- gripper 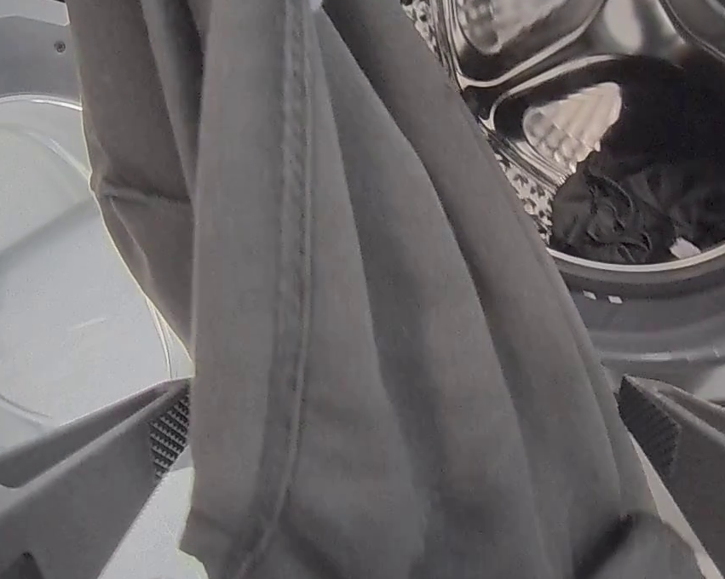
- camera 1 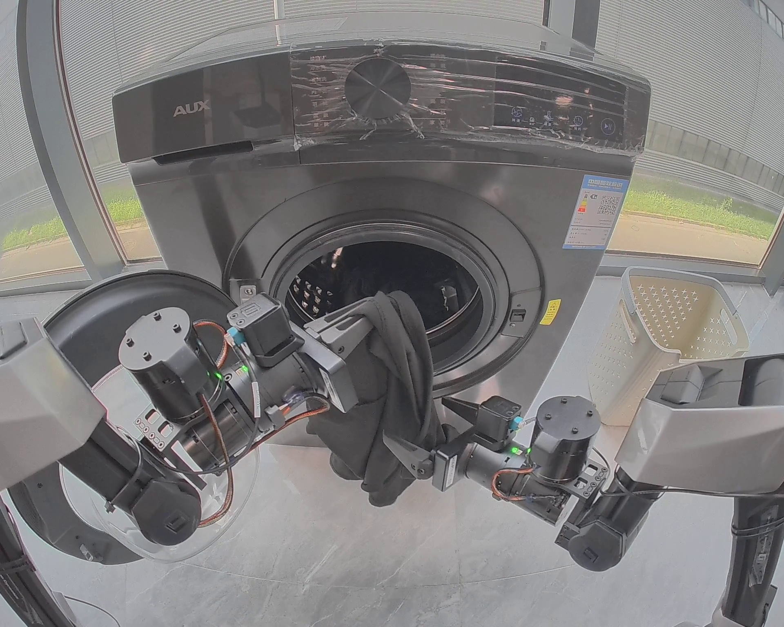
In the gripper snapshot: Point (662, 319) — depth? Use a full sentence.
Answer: As far as I can tell, point (662, 319) is 25.6 cm from the camera.
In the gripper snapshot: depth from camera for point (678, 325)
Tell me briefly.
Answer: In camera coordinates, point (678, 325) has a depth of 24.2 cm.
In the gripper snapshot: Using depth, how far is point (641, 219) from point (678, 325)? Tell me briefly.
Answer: Going straight from point (641, 219) to point (678, 325) covers 11.3 cm.
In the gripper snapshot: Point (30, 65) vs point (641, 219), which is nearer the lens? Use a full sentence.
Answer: Checking point (30, 65) against point (641, 219), the one with less depth is point (30, 65).
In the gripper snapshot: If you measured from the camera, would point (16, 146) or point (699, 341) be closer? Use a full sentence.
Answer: Comparing how far point (16, 146) and point (699, 341) are from the camera, the nearer is point (699, 341).
